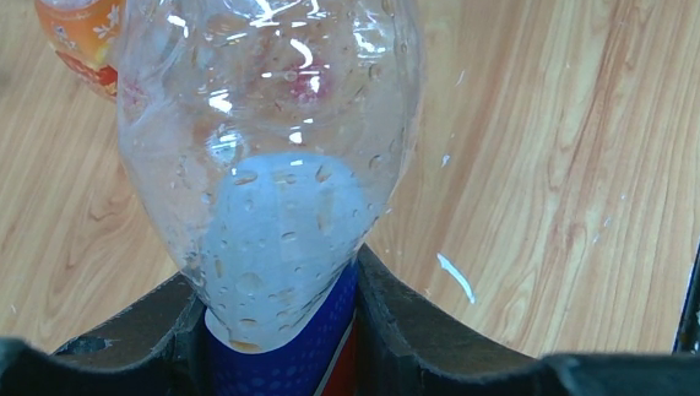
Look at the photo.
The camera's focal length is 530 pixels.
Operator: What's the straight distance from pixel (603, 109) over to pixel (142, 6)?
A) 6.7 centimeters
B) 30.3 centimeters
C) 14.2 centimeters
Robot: B
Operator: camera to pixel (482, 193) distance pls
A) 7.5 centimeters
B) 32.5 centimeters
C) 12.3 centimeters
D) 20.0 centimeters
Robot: B
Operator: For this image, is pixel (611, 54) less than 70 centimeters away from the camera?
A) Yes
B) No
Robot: A
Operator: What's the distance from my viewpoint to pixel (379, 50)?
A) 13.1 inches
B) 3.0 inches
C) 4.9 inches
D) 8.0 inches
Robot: B
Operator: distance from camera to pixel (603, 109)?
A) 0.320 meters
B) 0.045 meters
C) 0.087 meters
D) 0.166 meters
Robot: A
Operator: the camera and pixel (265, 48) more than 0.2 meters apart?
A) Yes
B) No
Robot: B
